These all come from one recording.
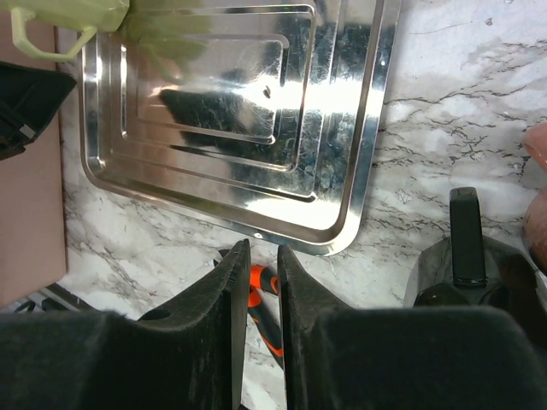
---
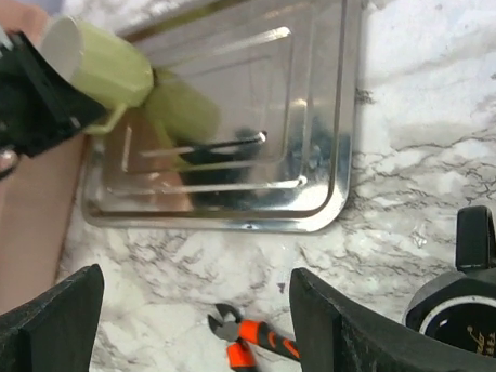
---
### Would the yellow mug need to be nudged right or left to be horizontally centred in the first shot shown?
right

